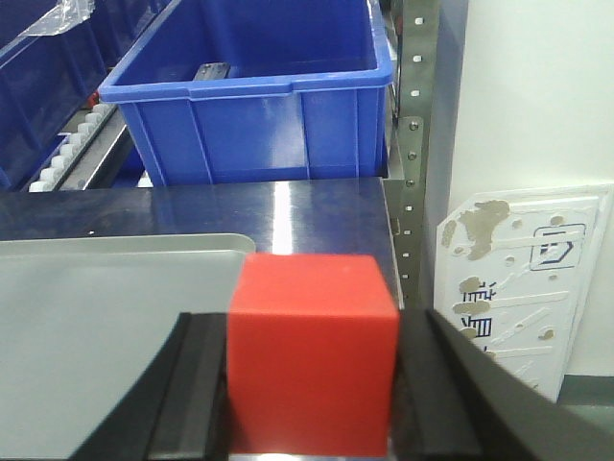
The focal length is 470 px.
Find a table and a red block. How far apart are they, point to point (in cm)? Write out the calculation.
Table: at (317, 206), depth ≈ 56.0 cm
Red block: at (311, 341), depth ≈ 8.7 cm
Gap in the image plane ≈ 3.4 cm
Depth gap = 56.0 - 8.7 = 47.3 cm
Distance = √(gap in the image plane² + depth gap²) = √(3.4² + 47.3²) = 47.4 cm
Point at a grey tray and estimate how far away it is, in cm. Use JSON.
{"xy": [96, 317], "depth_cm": 42.4}
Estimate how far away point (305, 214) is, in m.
0.548
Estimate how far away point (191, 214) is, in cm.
57.0
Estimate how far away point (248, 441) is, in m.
0.097
